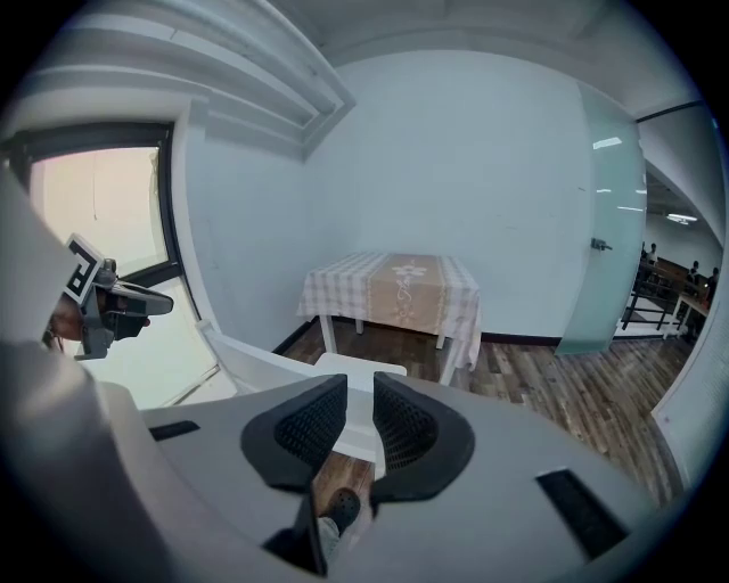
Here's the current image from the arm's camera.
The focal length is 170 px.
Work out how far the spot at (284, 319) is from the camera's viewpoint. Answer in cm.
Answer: 134.3 cm
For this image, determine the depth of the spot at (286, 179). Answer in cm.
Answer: 116.6 cm
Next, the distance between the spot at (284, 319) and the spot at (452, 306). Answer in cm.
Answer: 124.5 cm
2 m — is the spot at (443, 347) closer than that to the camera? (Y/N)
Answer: Y
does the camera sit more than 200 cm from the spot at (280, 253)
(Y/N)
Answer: N
